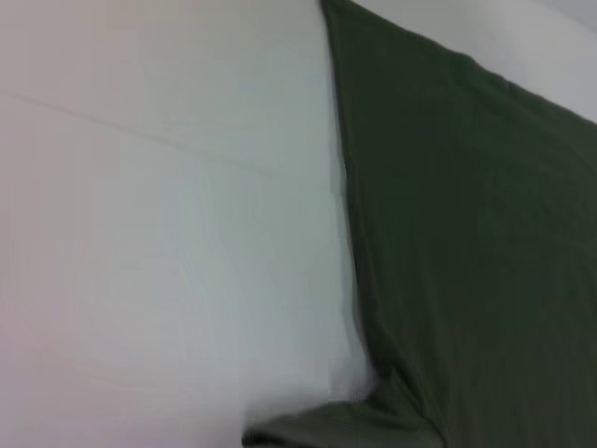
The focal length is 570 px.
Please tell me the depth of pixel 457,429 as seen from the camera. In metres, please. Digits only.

0.323

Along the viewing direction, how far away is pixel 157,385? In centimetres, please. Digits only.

25.7

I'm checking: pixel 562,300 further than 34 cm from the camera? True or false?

true

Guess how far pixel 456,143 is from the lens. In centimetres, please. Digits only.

52.1

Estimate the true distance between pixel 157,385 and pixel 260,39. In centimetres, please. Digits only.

30.8

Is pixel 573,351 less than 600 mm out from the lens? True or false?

true

